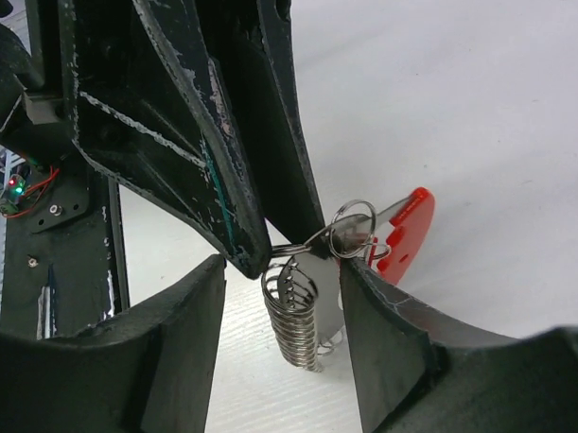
Checking: how far is the point at (263, 84) from my camera right now? ~4.8 inches
Give me the range from the camera to the point at (397, 153). ~11.8 inches
How far do you reckon the point at (263, 84) is from the point at (531, 200)? ~9.0 inches
